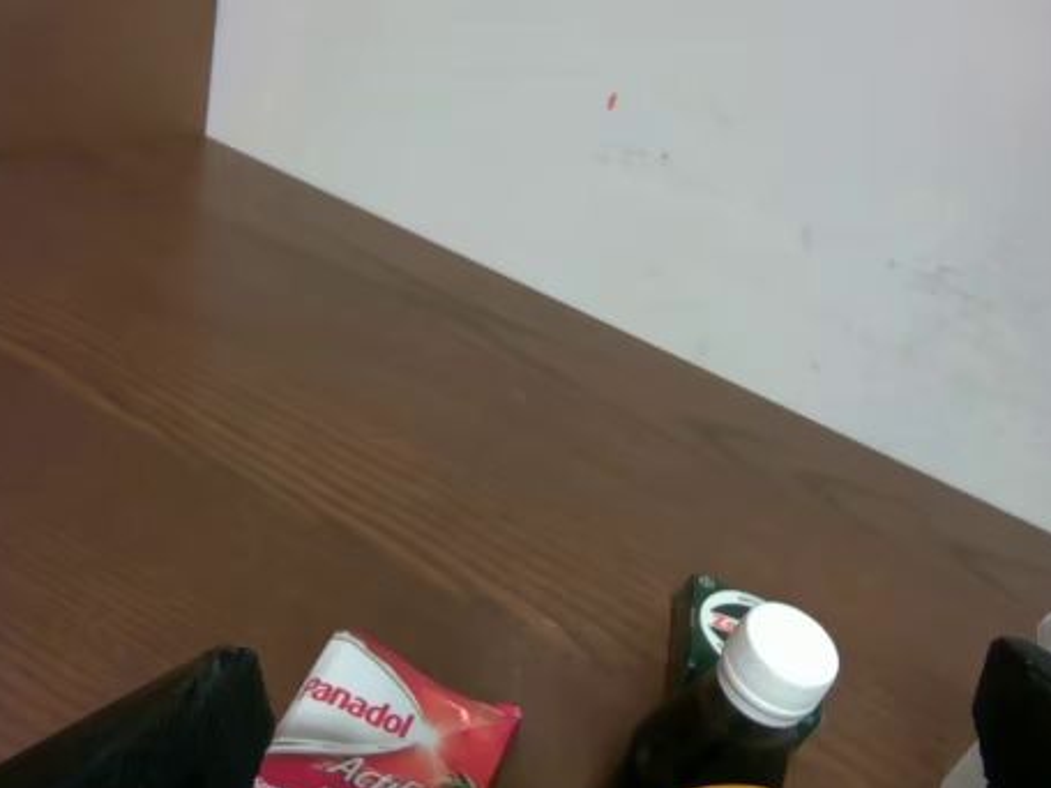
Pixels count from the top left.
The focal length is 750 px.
Q1. If the arm reached for the image centre instead of the white cap seen at (780, 660), which way would it need to shift to reach the white cap seen at (780, 660), right or left?
(A) left
(B) right
A1. (B) right

Q2. Scanning the photo bottom row first and moving up, which gets encountered earlier, the small dark bottle seen at (699, 779) or the white cap seen at (780, 660)?
(A) the small dark bottle
(B) the white cap
A2. (A) the small dark bottle

Q3. If you swept your gaze across the photo from one side edge to the other, which edge, right or left, should you start from to reach the white cap seen at (780, 660) as late as possible?
(A) right
(B) left
A3. (B) left

